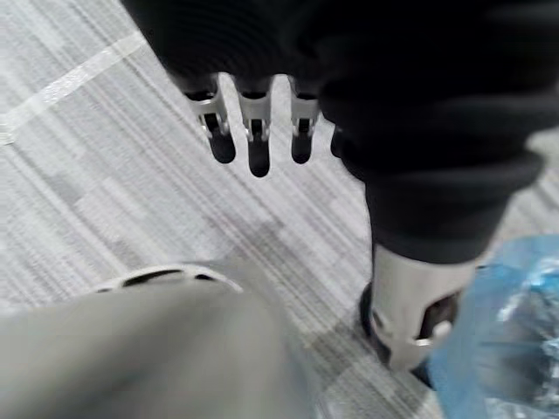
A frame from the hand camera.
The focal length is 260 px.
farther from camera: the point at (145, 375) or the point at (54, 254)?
the point at (54, 254)

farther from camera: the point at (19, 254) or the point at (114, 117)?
the point at (114, 117)

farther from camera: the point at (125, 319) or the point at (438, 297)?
the point at (125, 319)

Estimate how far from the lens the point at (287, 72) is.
0.069 m

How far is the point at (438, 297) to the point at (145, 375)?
0.139 m

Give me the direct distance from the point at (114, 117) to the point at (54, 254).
0.275 m

